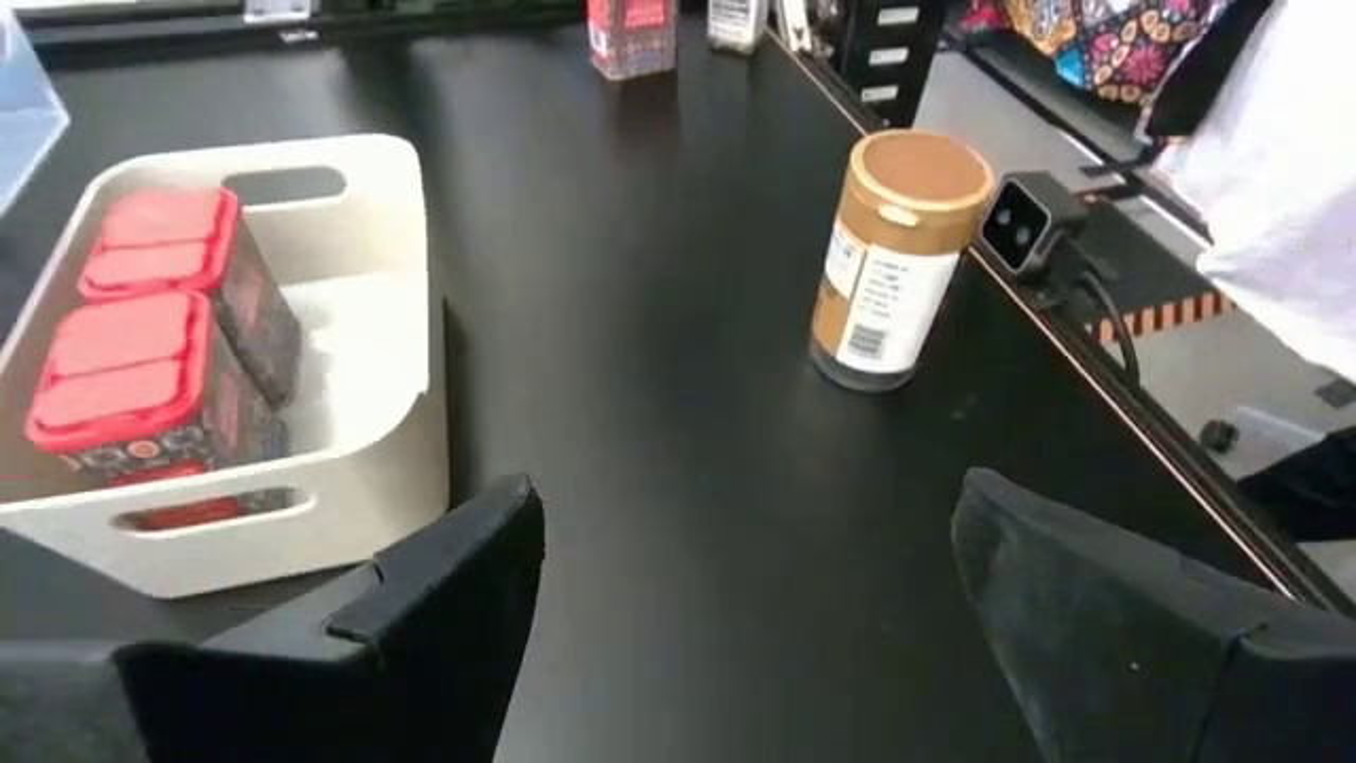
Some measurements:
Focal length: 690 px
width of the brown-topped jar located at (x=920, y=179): 5 centimetres.
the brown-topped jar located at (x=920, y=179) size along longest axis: 12 centimetres.
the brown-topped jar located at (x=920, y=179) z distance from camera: 27 centimetres.
